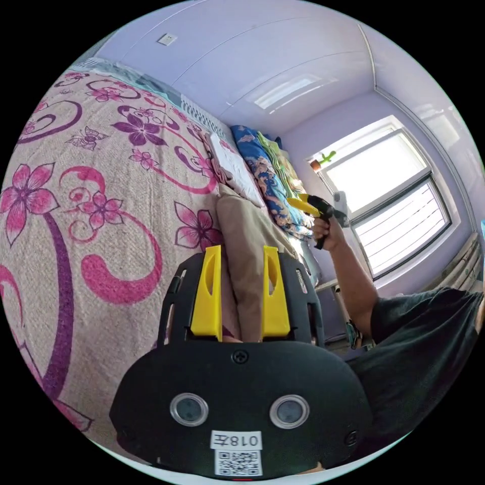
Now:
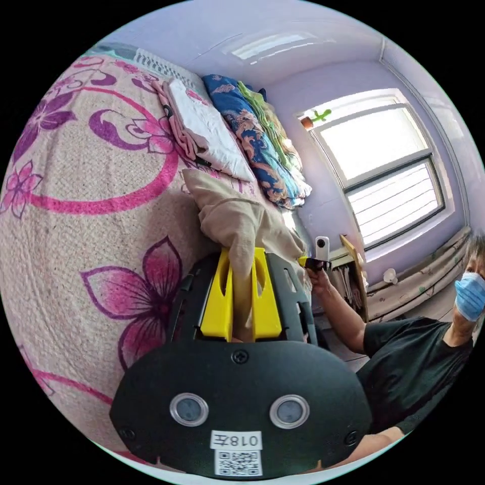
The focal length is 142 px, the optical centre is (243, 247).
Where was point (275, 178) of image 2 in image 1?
[281, 207]
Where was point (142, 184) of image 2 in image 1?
[200, 187]
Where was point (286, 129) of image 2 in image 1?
[297, 171]
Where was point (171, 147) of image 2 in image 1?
[212, 175]
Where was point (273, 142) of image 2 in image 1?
[282, 181]
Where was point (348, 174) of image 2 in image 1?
[353, 207]
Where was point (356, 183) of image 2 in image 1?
[361, 214]
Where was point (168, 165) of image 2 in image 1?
[211, 183]
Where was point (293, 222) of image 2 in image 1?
[301, 250]
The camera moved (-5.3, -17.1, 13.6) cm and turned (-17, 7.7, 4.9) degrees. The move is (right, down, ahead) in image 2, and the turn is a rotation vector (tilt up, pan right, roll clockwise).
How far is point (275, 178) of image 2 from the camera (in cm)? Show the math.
Same point in image 1: (281, 207)
Lens distortion: too large to triangulate
Depth by eye ≈ 58.5 cm
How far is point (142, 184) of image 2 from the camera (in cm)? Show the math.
Same point in image 1: (200, 187)
Lens distortion: too large to triangulate
Depth by eye ≈ 14.7 cm
